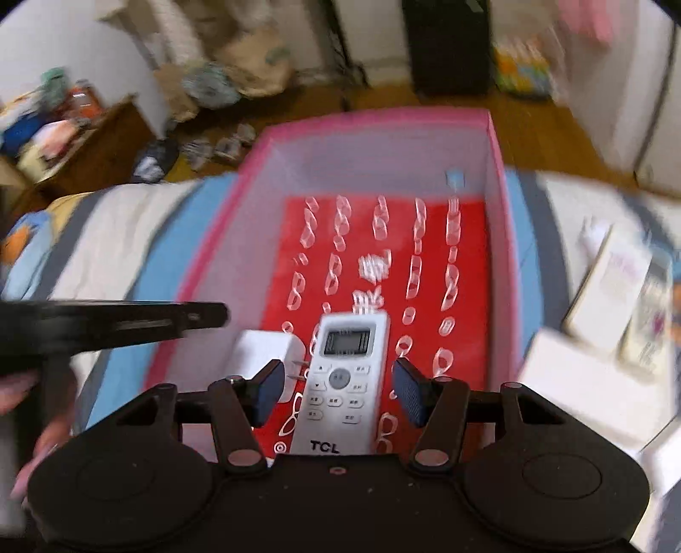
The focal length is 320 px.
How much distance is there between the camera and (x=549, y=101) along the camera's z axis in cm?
105.4

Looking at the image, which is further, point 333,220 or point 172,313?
point 333,220

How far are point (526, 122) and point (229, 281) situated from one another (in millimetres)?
1332

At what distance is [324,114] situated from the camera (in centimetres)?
126.1

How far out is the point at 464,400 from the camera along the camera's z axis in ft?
0.265

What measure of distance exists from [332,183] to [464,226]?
0.451 feet

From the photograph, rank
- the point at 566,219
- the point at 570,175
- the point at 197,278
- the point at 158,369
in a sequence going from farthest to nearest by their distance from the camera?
the point at 570,175 > the point at 566,219 > the point at 197,278 > the point at 158,369

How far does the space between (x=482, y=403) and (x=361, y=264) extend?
207 mm

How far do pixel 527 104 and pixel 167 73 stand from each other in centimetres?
169.3

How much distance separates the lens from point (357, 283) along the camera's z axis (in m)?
0.274

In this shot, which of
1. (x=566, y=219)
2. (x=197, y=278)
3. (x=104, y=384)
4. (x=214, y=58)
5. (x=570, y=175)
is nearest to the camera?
(x=197, y=278)

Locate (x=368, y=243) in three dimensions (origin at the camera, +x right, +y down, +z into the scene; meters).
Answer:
(0.028, -0.048, 0.288)

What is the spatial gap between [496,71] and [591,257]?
4.525ft

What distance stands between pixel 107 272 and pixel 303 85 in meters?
1.452

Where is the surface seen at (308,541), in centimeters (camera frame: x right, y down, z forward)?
(-0.4, 3.8, 3.8)

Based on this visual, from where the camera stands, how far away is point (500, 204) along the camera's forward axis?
174 millimetres

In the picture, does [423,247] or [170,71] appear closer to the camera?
[423,247]

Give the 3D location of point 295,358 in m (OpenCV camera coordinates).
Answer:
(-0.032, 0.048, 0.236)

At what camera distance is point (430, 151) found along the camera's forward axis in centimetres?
24.8

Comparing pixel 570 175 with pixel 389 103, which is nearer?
pixel 570 175

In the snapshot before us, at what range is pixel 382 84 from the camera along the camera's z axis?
4.288 ft

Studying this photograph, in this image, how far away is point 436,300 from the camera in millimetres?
235

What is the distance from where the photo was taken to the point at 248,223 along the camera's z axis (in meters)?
0.265
